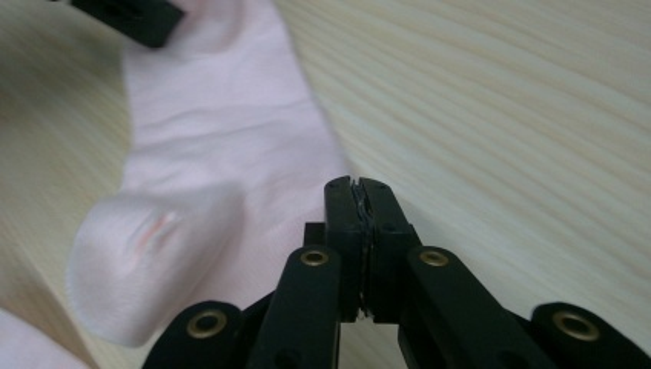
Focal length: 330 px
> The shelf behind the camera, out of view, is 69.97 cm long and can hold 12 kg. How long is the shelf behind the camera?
69.97 cm
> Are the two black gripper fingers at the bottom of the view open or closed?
Closed
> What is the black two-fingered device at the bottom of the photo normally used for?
It is used for gripping and picking up objects.
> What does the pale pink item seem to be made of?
Soft knitted fabric
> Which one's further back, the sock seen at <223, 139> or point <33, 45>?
point <33, 45>
